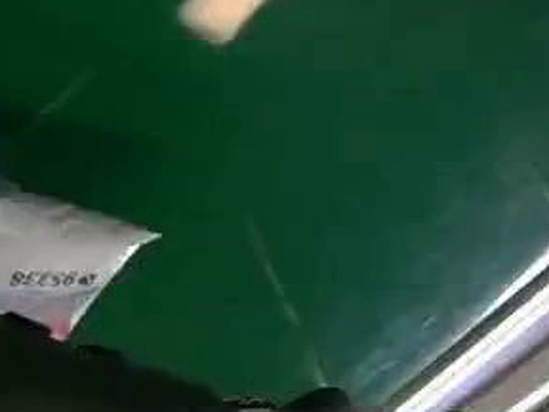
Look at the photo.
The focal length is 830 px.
Less than 0.6 m from the camera: is that where the surface at x=252, y=73 is? True or false?
true

How far does the camera sit from the surface at x=73, y=0?
0.281 m

How far does the camera sit from the surface at x=220, y=27?
0.310 m

